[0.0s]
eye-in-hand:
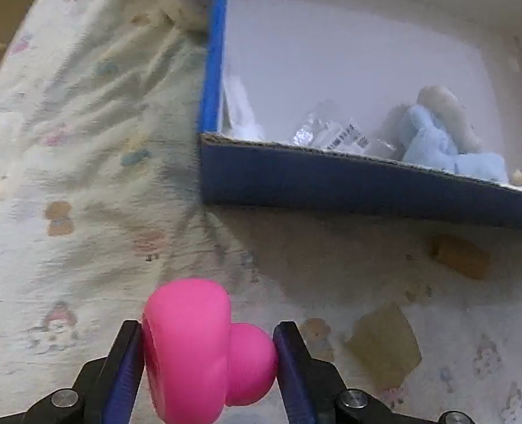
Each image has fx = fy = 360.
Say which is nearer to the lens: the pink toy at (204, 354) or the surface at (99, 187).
the pink toy at (204, 354)

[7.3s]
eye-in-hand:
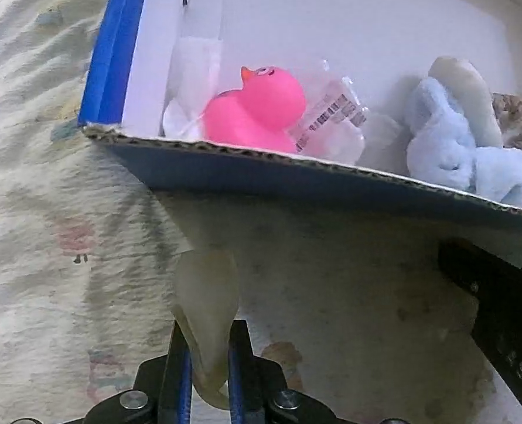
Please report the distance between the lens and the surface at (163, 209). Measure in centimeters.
16.4 cm

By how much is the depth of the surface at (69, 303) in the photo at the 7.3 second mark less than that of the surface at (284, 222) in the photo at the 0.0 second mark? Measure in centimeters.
7.8 cm

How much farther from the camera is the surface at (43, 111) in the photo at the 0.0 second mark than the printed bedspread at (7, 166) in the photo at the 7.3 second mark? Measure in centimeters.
7.9 cm

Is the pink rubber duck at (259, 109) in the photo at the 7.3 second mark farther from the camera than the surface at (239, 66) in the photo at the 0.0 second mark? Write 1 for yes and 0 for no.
0

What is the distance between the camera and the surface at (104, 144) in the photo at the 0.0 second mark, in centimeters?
22.6 cm

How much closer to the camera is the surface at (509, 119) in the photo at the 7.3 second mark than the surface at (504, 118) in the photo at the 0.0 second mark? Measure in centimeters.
6.9 cm

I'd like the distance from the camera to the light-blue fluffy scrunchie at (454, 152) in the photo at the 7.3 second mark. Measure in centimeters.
15.6 cm

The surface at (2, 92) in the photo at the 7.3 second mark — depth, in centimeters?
16.5 cm

